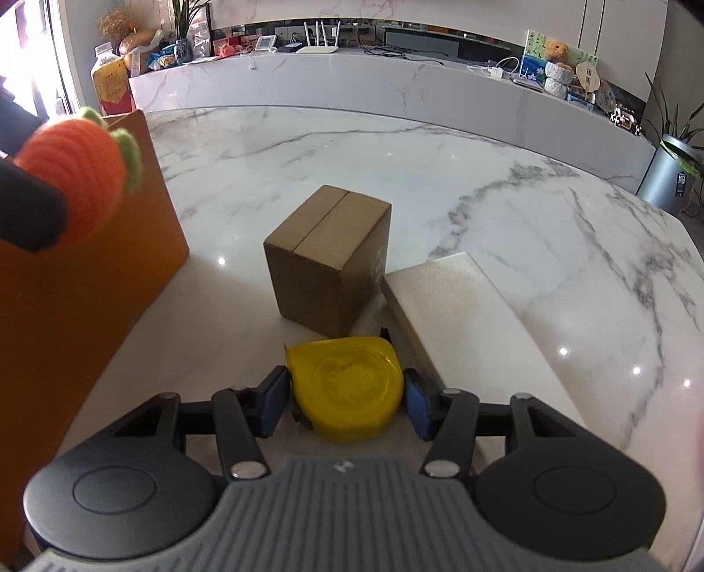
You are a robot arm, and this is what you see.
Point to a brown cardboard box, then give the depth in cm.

(330, 260), 14.1 cm

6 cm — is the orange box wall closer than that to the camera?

No

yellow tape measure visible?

Yes

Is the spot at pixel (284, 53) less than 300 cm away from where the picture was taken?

Yes

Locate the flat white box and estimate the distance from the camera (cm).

(458, 304), 16.3 cm

